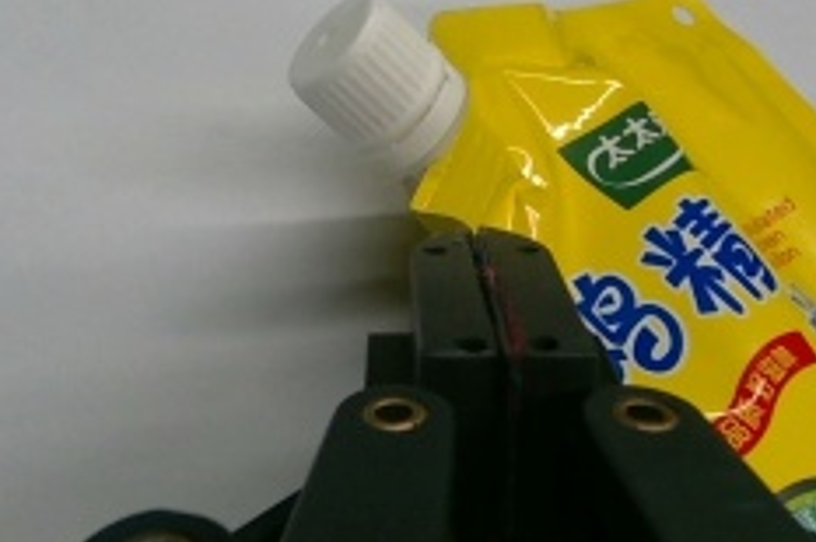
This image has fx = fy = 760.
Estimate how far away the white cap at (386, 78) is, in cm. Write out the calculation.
Actual span ≈ 1.6 cm
Edge pixels: (339, 130), (422, 40)
Span in pixels = √((422 − 339)² + (130 − 40)²) = 122 px
Distance = focal length × actual span ÷ span in pixels = 760 × 1.6 ÷ 122 = 10.0 cm
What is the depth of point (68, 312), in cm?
12.0
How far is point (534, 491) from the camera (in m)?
0.080
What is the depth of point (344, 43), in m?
0.096
